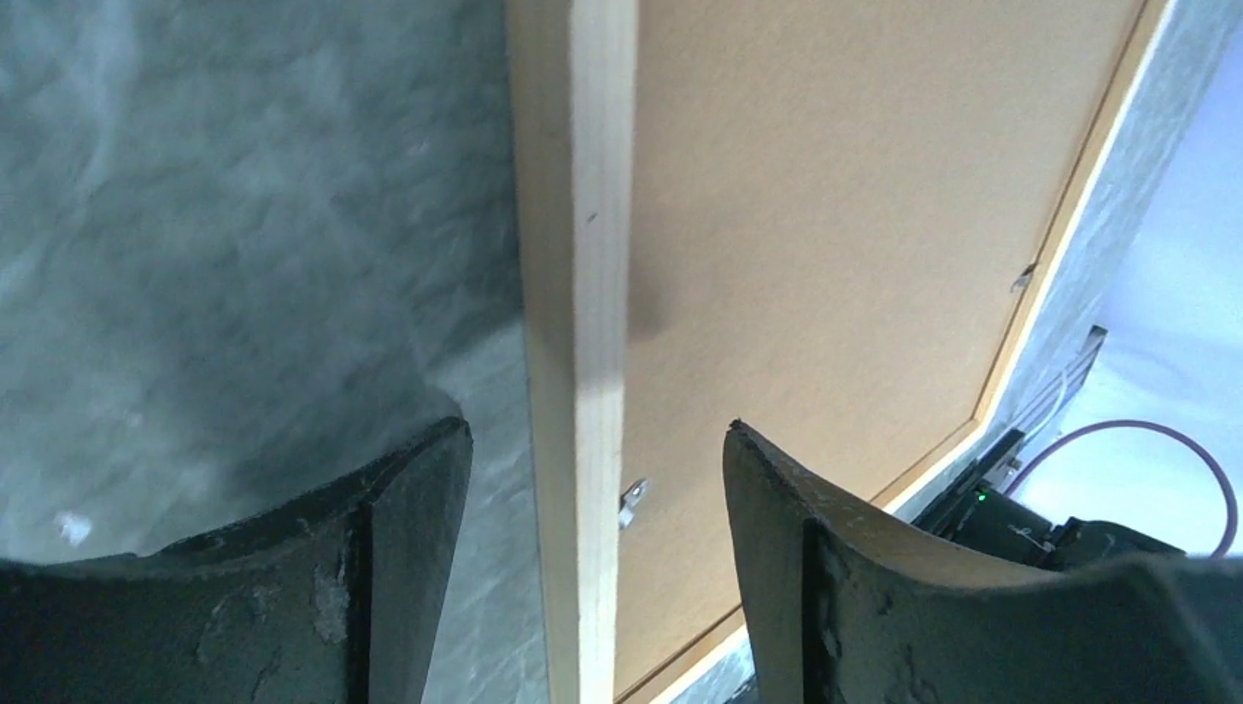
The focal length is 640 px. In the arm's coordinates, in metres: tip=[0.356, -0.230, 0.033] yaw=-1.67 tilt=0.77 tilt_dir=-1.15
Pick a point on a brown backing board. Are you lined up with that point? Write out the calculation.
Brown backing board: at (865, 128)
Going straight down, the gripper lands at: (586, 424)
Gap right in the image ~ 0.110 m
Gap up in the image ~ 0.055 m
Image right, in the arm's axes = (cos(yaw), sin(yaw)) = (cos(-1.67), sin(-1.67)) = (-0.099, -0.995)
Image up, in the arm's axes = (-sin(yaw), cos(yaw)) = (0.995, -0.099)
Move = gap right * image right + gap up * image up = 0.110 * (-0.099, -0.995) + 0.055 * (0.995, -0.099) = (0.044, -0.115) m
Goal = tip + move = (0.356, -0.230) + (0.044, -0.115) = (0.400, -0.345) m
Length of the move = sqrt(0.044**2 + (-0.115)**2) = 0.123 m
Lined up (within 0.02 m)? 0.123 >= 0.02, so no
